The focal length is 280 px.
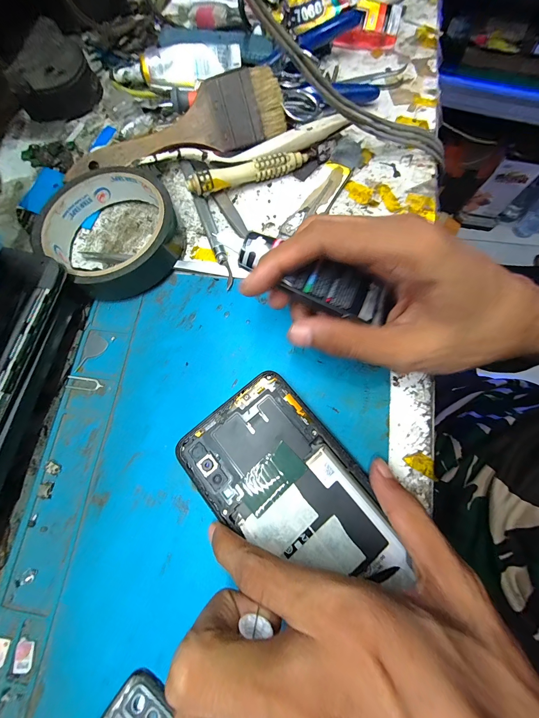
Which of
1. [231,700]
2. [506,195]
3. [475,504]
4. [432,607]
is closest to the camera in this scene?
[231,700]

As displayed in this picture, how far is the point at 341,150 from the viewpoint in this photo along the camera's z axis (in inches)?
8.48

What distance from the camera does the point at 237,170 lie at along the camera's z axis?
0.665 feet

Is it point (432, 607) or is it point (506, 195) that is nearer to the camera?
point (432, 607)

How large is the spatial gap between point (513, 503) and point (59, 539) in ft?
1.181

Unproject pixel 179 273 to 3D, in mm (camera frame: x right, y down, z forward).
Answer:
(-63, -59, 195)

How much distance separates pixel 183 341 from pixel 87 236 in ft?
0.382

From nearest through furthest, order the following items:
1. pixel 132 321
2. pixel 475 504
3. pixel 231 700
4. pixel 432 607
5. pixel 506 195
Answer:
1. pixel 231 700
2. pixel 432 607
3. pixel 132 321
4. pixel 475 504
5. pixel 506 195

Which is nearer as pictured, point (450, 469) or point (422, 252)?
point (422, 252)

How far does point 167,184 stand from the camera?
219 mm

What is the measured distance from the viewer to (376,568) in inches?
5.43

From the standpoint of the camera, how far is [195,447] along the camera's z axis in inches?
6.19

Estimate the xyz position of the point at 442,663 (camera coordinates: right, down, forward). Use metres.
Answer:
(0.052, 0.092, 0.084)

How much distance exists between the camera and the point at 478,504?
291mm

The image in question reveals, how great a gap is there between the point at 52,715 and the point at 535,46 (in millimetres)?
1455

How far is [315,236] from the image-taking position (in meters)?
0.117

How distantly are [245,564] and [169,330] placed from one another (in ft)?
0.447

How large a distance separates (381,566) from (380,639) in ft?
0.199

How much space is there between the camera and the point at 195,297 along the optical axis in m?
0.190

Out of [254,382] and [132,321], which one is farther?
[132,321]

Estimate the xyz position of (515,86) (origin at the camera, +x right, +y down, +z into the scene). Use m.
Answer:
(0.650, -0.722, 0.741)

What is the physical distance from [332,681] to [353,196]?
0.257m

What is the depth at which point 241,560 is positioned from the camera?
0.116 metres
